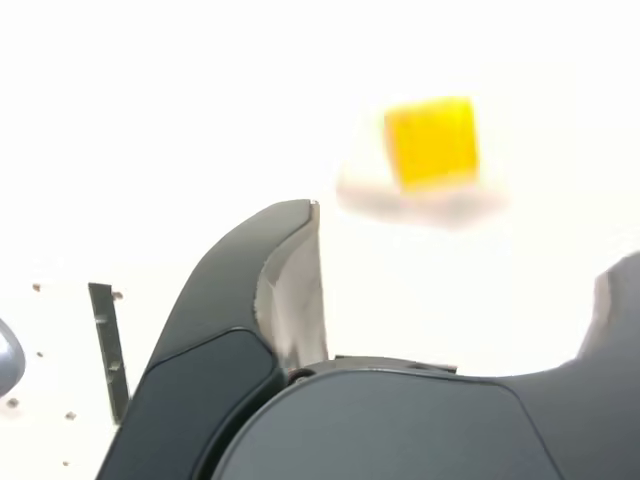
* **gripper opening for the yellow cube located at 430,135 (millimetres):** 43
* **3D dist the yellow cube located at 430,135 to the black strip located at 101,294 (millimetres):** 261
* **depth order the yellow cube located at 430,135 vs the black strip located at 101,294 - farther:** black strip
